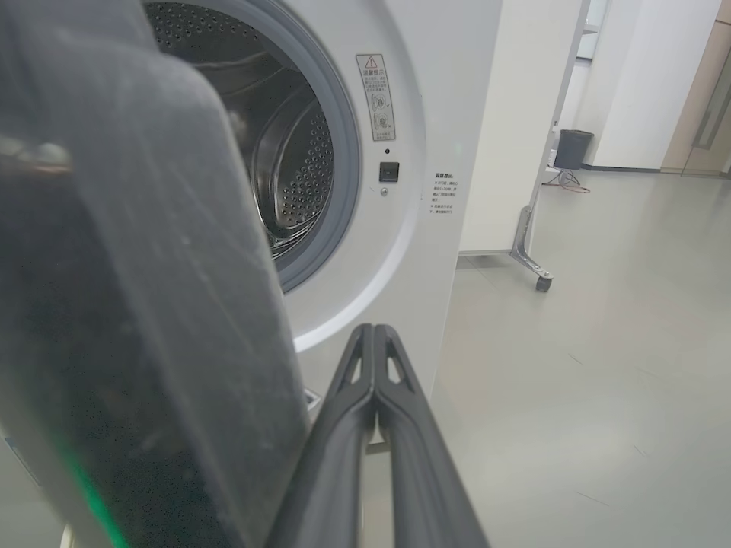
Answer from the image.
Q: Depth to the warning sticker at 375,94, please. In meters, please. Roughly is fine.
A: Around 0.39 meters.
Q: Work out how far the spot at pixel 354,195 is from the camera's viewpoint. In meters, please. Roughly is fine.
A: Around 0.44 meters.
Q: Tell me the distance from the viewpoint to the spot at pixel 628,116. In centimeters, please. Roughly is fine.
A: Around 286 centimeters.
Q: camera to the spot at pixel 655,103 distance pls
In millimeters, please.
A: Around 2814 millimeters.
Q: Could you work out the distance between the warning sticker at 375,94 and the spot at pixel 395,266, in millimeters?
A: Around 197 millimeters.
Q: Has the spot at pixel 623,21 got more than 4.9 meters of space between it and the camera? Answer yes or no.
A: No.
